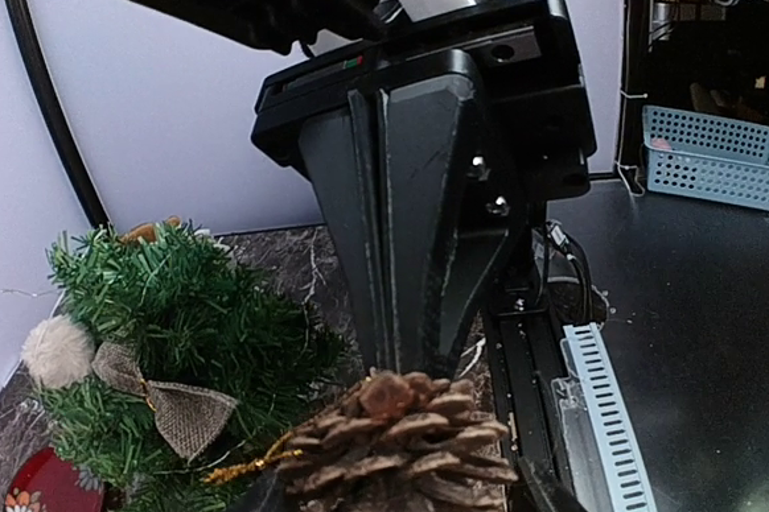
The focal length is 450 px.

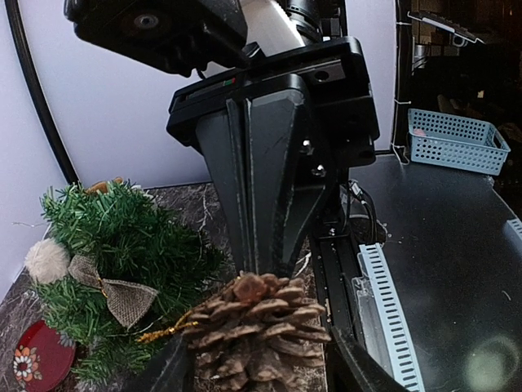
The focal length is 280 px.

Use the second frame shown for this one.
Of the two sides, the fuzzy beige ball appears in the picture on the left.
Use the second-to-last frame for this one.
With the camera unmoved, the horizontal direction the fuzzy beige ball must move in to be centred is right.
